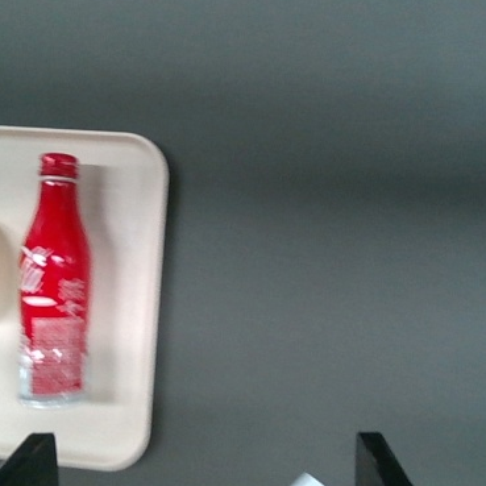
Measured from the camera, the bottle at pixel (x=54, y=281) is 369 mm away.
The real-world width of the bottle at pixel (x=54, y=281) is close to 49 mm.
